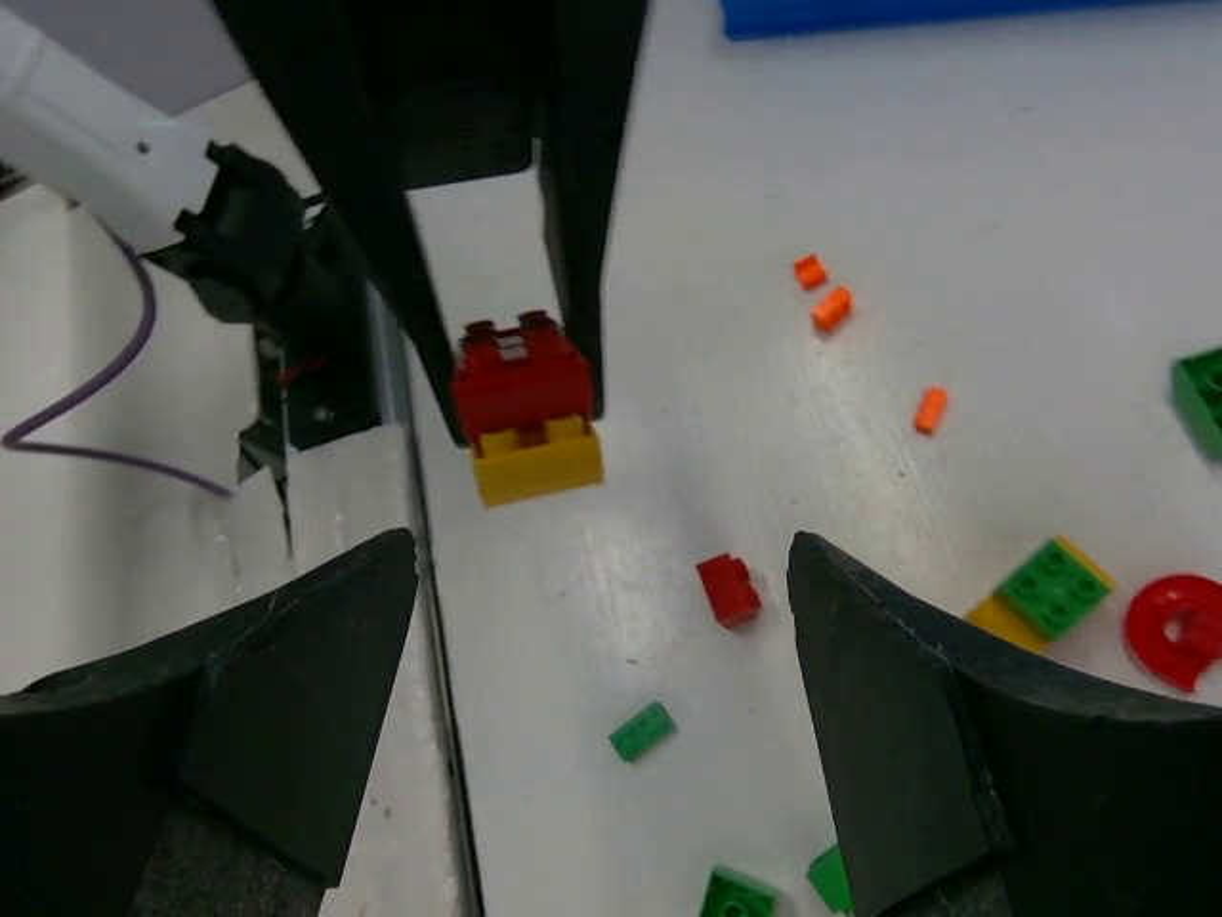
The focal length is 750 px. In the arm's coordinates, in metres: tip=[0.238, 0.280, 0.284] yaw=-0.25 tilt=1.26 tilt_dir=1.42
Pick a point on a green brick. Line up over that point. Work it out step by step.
Green brick: at (652, 725)
Going straight down, the gripper lands at: (769, 673)
Offset right in the picture ≈ -0.062 m
Offset up in the picture ≈ -0.025 m
Picture right, in the arm's axes = (cos(yaw), sin(yaw)) = (cos(-0.25), sin(-0.25)) = (0.969, -0.247)
Picture up, in the arm's axes = (-sin(yaw), cos(yaw)) = (0.247, 0.969)
Move = offset right · picture right + offset up · picture up = -0.062 · (0.969, -0.247) + (-0.025) · (0.247, 0.969) = (-0.066, -0.009) m
New position = tip + move = (0.238, 0.280) + (-0.066, -0.009) = (0.172, 0.271) m
Distance to move = √((-0.066)² + (-0.009)²) = 0.067 m
Lined up before the move (within 0.02 m)? 0.067 ≥ 0.02, so no
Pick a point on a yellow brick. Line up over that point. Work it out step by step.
Yellow brick: at (569, 463)
Going straight down, the gripper lands at: (769, 673)
Offset right in the picture ≈ -0.016 m
Offset up in the picture ≈ 0.028 m
Picture right, in the arm's axes = (cos(yaw), sin(yaw)) = (cos(-0.25), sin(-0.25)) = (0.969, -0.247)
Picture up, in the arm's axes = (-sin(yaw), cos(yaw)) = (0.247, 0.969)
Move = offset right · picture right + offset up · picture up = -0.016 · (0.969, -0.247) + 0.028 · (0.247, 0.969) = (-0.009, 0.031) m
New position = tip + move = (0.238, 0.280) + (-0.009, 0.031) = (0.229, 0.311) m
Distance to move = √((-0.009)² + 0.031²) = 0.032 m
Lined up before the move (within 0.02 m)? 0.032 ≥ 0.02, so no
